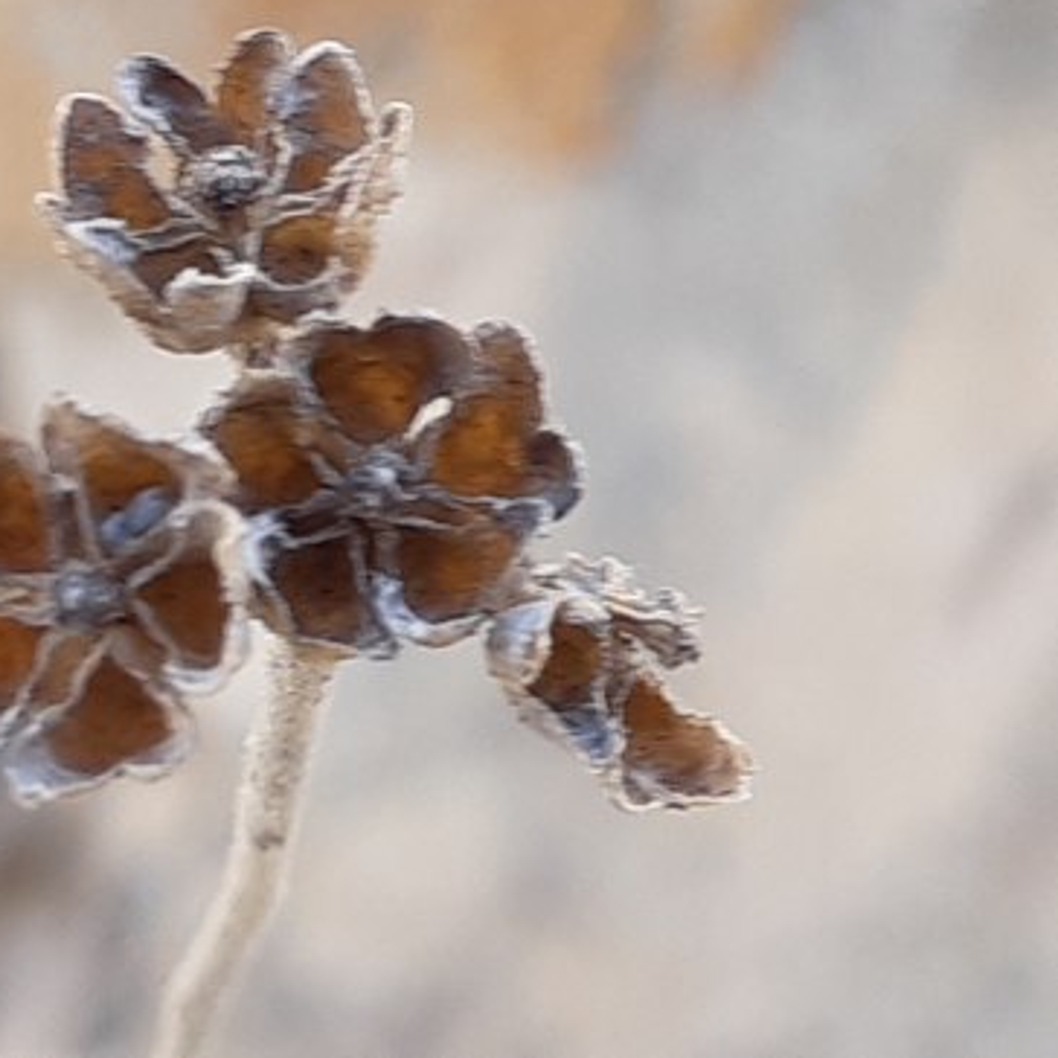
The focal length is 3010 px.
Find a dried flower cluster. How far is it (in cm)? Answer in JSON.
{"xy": [268, 466], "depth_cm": 6.2}
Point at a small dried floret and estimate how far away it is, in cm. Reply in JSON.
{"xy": [68, 597], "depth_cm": 6.2}
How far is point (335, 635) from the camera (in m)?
0.060
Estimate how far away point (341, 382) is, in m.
0.063
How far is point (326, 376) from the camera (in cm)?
6.3
